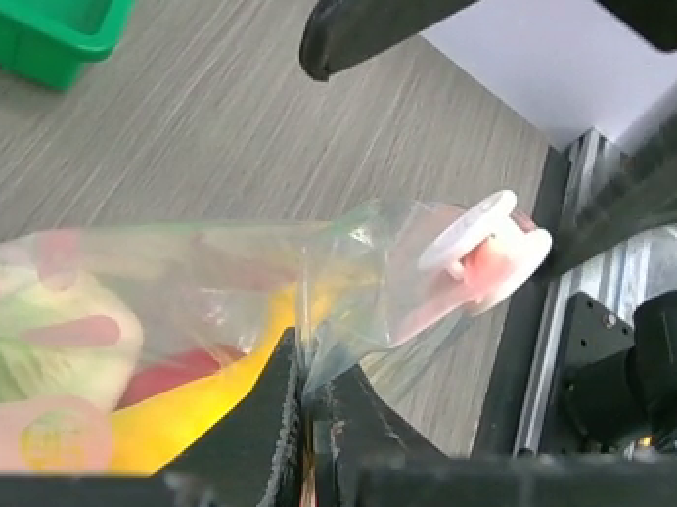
Question: Work out how far point (541, 325) is from the camera's viewpoint.
Answer: 60.8 cm

Question: Work out how far point (63, 55) is from the camera's viewpoint.
Answer: 43.4 cm

Question: Work out how far point (20, 186) is from the camera's viewpoint.
Answer: 43.1 cm

Question: Work out how far point (300, 14) is from the camera's viewpoint.
Answer: 62.0 cm

Question: Work out how far point (24, 87) is from the camera's viewpoint.
Answer: 46.1 cm

Question: Work out how far point (533, 24) is from the camera's viewpoint.
Answer: 70.4 cm

Question: Where along the depth axis is point (298, 183), counting from the camera?
Answer: 53.9 cm

Question: Point (300, 14) is how far from point (533, 24)?
Answer: 22.6 cm

